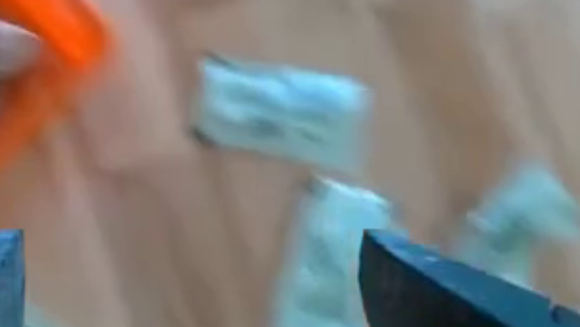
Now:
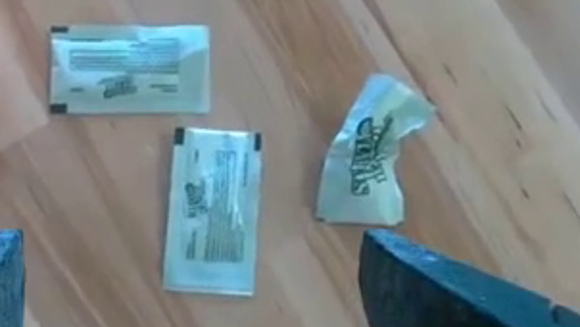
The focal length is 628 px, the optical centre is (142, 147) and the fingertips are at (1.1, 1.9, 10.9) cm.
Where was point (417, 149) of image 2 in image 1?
[559, 255]
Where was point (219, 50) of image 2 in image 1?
[371, 112]
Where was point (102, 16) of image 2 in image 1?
[260, 54]
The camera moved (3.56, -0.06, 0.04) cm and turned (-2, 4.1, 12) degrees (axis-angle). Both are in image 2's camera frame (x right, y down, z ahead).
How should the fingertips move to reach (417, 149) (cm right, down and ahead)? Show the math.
Match in image 1: (559, 255)
Lens distortion: small
With the camera's turn undone = (559, 255) rotated by (2, -4.1, -12) degrees = (506, 148)
Shift in x = 506 - 417 = 89 px
Pixels from centre = 506 - 142 = 364 px
Depth = (focal length × move right - pixels from centre × move ahead) / shift = (628 × 3.56 - 364 × 0.04) / 89 = (2235.68 - 14.56) / 89 = 2221.12 / 89 = 25.0 cm
Right of the camera = (x - centre x) × depth / focal length = (417 - 142) × 25.0 / 628 = 10.9 cm
Down from the camera = (y - centre y) × depth / focal length = (149 - 147) × 25.0 / 628 = 0.1 cm
Offset = (right, down, depth) - fingertips = (10.9, 0.1, 25.0) - (1.1, 1.9, 10.9) = (9.8, -1.8, 14.1) cm
Would closing now pinch that exact spot? no
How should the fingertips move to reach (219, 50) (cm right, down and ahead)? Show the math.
Match in image 1: (371, 112)
Lens distortion: small
With the camera's turn undone = (371, 112) rotated by (2, -4.1, -12) degrees = (308, 50)
Shift in x = 308 - 219 = 89 px
Pixels from centre = 308 - 142 = 166 px
Depth = (focal length × move right - pixels from centre × move ahead) / shift = (628 × 3.56 - 166 × 0.04) / 89 = (2235.68 - 6.64) / 89 = 2229.04 / 89 = 25.0 cm
Right of the camera = (x - centre x) × depth / focal length = (219 - 142) × 25.0 / 628 = 3.1 cm
Down from the camera = (y - centre y) × depth / focal length = (50 - 147) × 25.0 / 628 = -3.9 cm
Offset = (right, down, depth) - fingertips = (3.1, -3.9, 25.0) - (1.1, 1.9, 10.9) = (2.0, -5.8, 14.1) cm
Would closing now pinch that exact spot? no
